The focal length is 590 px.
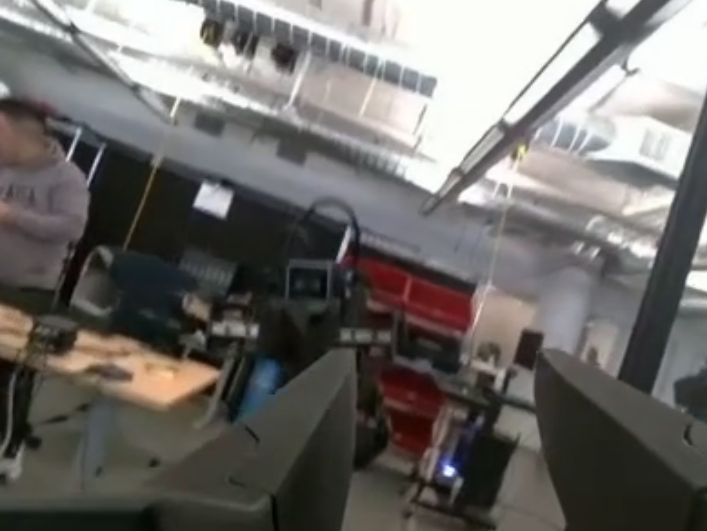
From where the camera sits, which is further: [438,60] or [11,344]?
[438,60]

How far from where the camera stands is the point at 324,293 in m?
0.603

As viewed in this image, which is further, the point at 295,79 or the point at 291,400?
the point at 295,79

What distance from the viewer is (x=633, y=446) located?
2.66 inches

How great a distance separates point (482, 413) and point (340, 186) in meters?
2.061

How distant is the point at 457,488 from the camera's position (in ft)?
13.767

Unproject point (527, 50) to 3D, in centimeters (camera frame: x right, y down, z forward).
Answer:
(93.1, -114.5, 308.3)

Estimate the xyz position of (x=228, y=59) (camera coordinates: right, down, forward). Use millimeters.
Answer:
(-856, -1421, 4148)

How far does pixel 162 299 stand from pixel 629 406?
2877 millimetres

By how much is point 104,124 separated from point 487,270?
319.4 centimetres

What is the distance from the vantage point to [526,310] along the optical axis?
15.198ft

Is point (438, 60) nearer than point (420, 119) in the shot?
Yes

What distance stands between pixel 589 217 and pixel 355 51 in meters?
2.387

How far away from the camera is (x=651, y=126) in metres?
3.370

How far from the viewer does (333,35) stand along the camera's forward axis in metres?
3.465

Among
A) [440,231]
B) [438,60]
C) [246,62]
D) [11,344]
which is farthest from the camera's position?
[440,231]

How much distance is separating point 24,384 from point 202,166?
2730 mm

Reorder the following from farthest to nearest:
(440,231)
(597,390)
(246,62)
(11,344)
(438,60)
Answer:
(440,231) > (246,62) > (438,60) > (11,344) > (597,390)

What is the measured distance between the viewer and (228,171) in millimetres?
4676

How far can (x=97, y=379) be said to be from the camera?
75.70 inches

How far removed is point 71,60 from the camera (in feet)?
15.498

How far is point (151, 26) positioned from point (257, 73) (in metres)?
0.769

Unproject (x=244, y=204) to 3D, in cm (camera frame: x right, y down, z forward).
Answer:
(-81.6, -45.9, 454.5)
